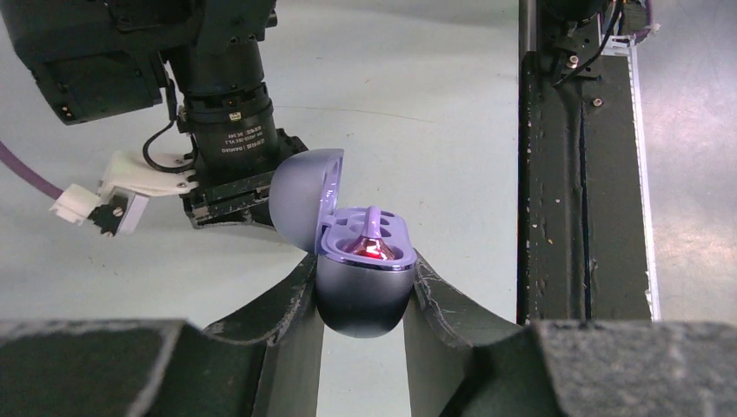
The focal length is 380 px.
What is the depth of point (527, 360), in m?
0.038
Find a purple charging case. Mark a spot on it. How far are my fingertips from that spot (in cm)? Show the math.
Where the fingertips would meet: at (367, 256), depth ~ 14.9 cm
Purple charging case: at (361, 284), depth ~ 9.7 cm
Forward = object depth - fingertip depth = 9.7 - 14.9 = -5.2 cm
Right of the fingertips ~ -0.1 cm
Down from the fingertips ~ 0.1 cm
Total distance = sqrt(forward**2 + right**2 + down**2) = sqrt((-5.2)**2 + (-0.1)**2 + 0.1**2) = 5.2 cm
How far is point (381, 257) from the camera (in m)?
0.102
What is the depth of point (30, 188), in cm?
38.3
